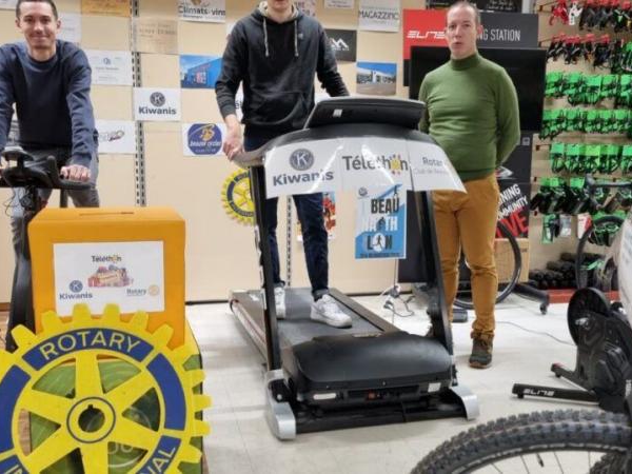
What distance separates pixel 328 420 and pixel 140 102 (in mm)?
2766

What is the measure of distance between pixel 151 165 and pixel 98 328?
290 cm

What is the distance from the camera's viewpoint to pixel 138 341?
1593 millimetres

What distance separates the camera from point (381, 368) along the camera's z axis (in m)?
2.37

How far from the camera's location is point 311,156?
209cm

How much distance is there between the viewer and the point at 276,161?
2.11 m

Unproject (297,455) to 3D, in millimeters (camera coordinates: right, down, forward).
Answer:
(-66, 784, 2194)

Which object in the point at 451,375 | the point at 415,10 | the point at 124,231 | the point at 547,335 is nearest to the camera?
the point at 124,231

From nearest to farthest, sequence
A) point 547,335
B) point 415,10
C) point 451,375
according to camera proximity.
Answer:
point 451,375 → point 547,335 → point 415,10

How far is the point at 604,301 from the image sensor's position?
2.55 meters

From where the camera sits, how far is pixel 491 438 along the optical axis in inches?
41.7

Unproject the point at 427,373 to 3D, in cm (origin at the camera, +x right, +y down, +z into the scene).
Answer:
(44, 54, 239)

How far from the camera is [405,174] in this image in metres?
2.13

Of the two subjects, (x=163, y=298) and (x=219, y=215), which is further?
(x=219, y=215)

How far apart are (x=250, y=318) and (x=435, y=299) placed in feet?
3.74

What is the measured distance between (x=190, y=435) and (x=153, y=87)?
10.3ft

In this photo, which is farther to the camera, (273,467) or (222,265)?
(222,265)

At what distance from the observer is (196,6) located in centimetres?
422

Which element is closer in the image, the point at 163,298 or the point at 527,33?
the point at 163,298

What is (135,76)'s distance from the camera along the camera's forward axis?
4192mm

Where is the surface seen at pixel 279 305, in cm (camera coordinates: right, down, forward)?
(-19, 37, 326)

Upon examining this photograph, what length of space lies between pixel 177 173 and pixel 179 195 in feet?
0.52

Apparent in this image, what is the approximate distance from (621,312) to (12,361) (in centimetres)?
219
